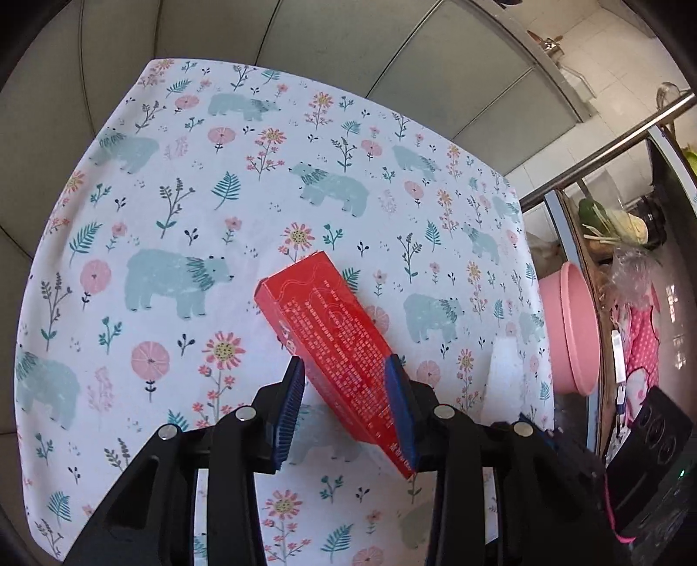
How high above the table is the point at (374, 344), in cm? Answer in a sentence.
It's 2.4 cm up.

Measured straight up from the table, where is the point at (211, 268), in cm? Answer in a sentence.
Its height is 0.0 cm.

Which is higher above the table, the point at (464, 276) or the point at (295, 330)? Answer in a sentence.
The point at (295, 330) is higher.

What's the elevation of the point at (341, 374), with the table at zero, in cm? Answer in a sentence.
Its height is 2.4 cm.

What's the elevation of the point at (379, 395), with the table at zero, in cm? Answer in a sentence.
Its height is 2.5 cm.

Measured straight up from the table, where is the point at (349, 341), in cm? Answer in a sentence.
It's 2.4 cm up.

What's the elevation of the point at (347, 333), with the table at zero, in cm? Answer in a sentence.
Its height is 2.4 cm.

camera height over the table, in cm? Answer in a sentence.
The camera is at 14.7 cm.

